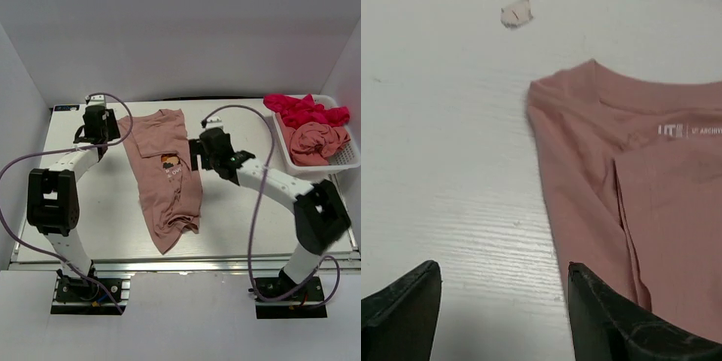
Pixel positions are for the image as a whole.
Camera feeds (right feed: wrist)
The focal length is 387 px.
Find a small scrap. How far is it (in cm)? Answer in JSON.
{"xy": [516, 12], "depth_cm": 31.1}
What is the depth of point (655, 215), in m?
0.27
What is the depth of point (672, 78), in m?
0.31
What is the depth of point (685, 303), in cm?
26.9
